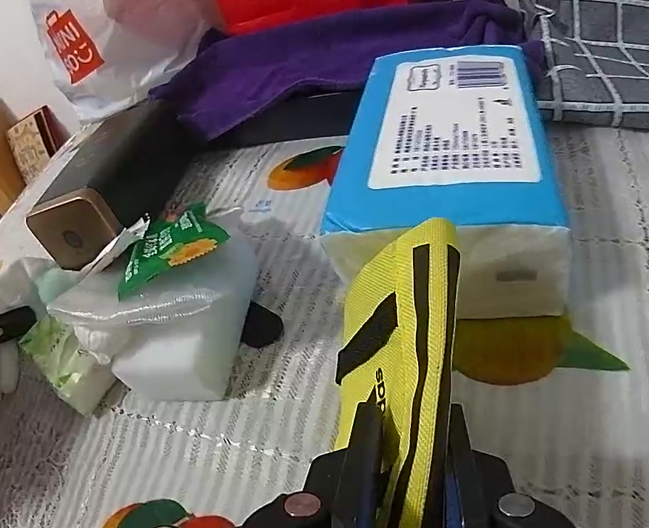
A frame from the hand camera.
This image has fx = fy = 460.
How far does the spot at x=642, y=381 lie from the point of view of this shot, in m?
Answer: 0.136m
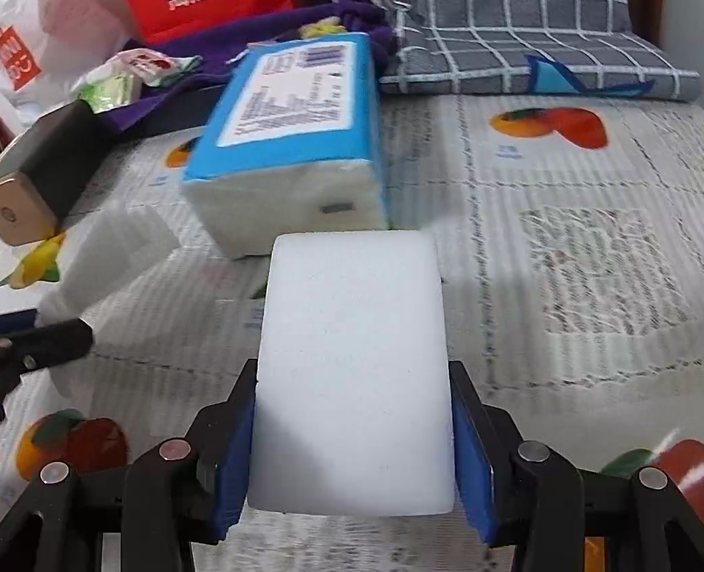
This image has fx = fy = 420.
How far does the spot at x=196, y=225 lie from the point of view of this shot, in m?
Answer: 0.244m
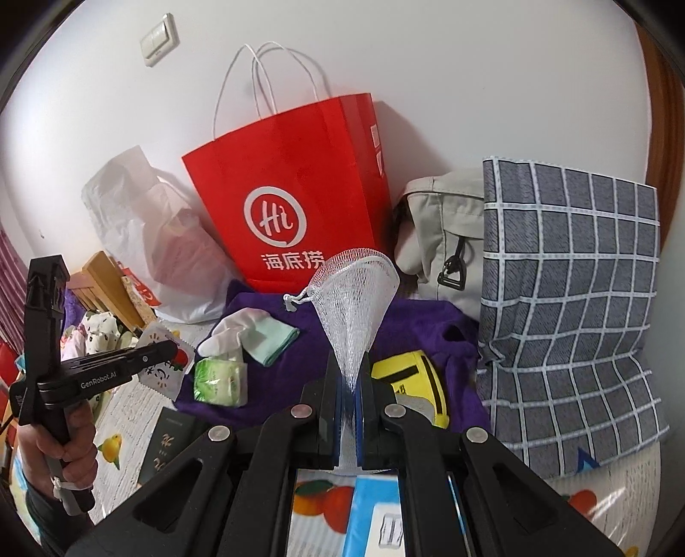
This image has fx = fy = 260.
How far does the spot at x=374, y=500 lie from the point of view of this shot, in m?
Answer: 0.148m
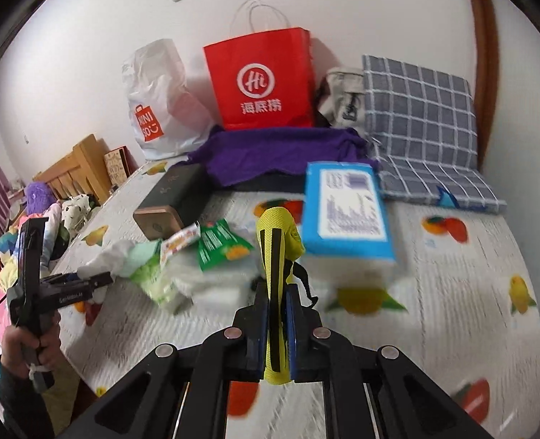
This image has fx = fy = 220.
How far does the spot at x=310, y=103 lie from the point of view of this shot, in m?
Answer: 0.441m
